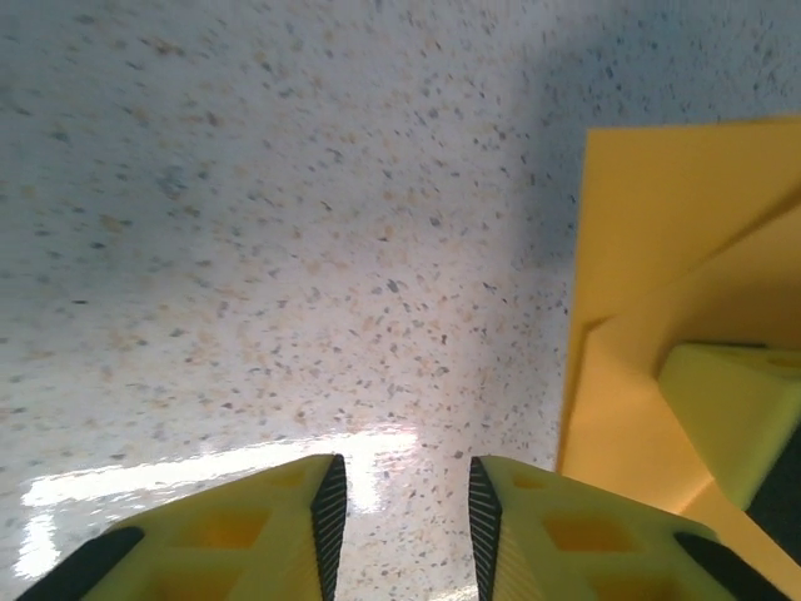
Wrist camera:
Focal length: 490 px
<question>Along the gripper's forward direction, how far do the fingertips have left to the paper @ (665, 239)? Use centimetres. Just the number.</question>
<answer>5.7</answer>
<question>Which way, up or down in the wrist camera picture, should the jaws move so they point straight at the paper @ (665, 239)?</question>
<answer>up</answer>
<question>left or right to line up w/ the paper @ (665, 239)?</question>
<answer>right</answer>
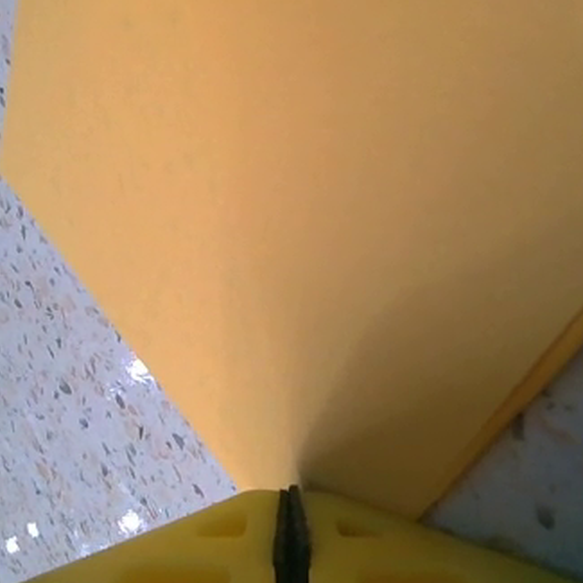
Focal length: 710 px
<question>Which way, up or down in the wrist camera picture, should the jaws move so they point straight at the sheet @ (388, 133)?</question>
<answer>up</answer>
